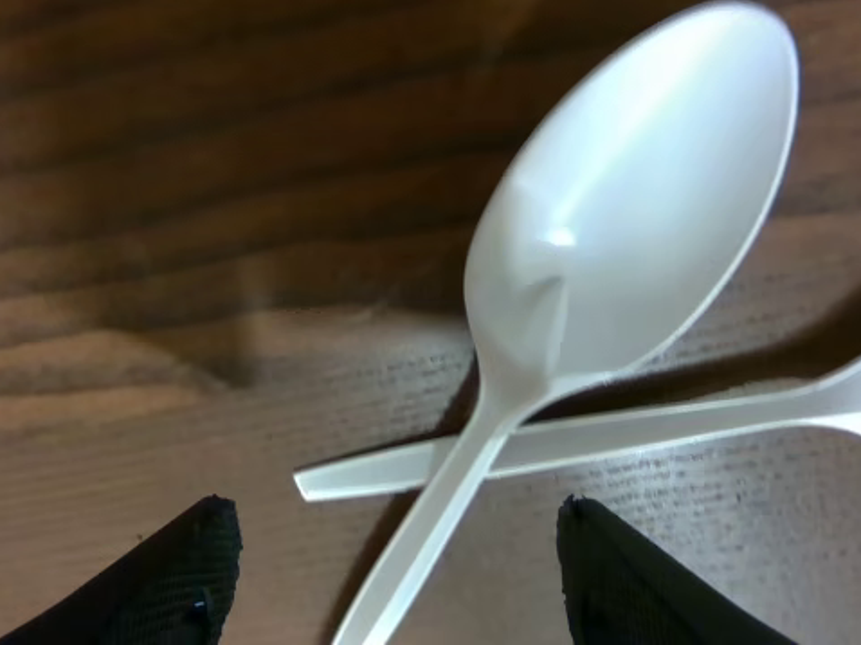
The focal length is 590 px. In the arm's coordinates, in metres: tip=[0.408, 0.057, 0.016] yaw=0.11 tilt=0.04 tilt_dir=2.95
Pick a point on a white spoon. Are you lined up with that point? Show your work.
White spoon: pixel (625, 211)
Where the gripper would land: (391, 432)
Gap right in the image ≈ 0.034 m
Gap up in the image ≈ 0.051 m
Image right, in the arm's axes = (cos(yaw), sin(yaw)) = (cos(0.11), sin(0.11)) = (0.994, 0.110)
Image up, in the arm's axes = (-sin(yaw), cos(yaw)) = (-0.110, 0.994)
Move = gap right × image right + gap up × image up = 0.034 × (0.994, 0.110) + 0.051 × (-0.110, 0.994) = (0.028, 0.054) m
Goal = tip + move = (0.408, 0.057) + (0.028, 0.054) = (0.436, 0.111) m
Length of the move = √(0.028² + 0.054²) = 0.061 m
Lined up (within 0.02 m)? 0.061 ≥ 0.02, so no
